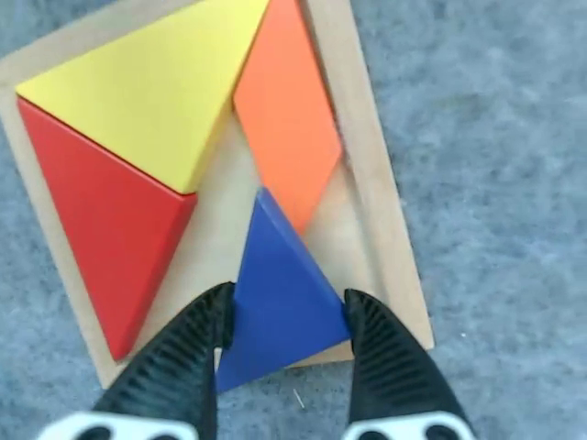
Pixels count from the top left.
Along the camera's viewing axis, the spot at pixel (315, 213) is 5 in out.
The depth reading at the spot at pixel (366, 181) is 5 in.
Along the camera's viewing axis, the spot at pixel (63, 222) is 5 in out.
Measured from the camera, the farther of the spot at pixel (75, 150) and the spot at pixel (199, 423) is the spot at pixel (75, 150).
